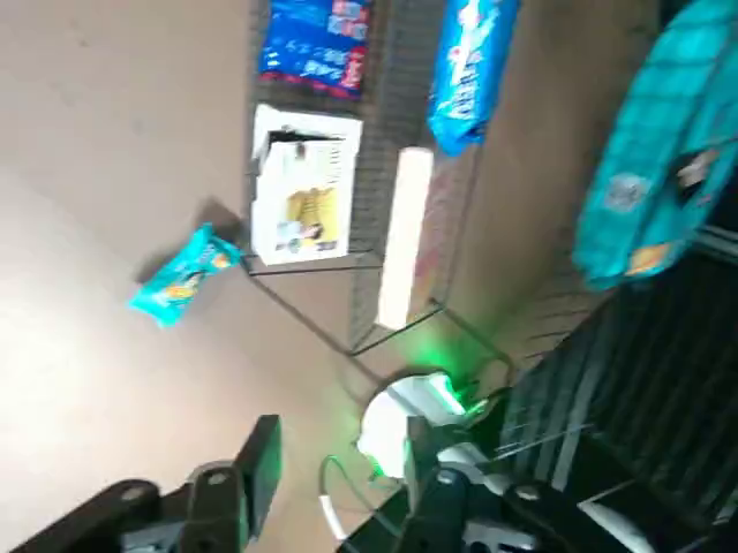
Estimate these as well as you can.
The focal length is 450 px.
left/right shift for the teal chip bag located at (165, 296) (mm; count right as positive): -207
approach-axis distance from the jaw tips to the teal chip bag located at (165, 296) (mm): 311
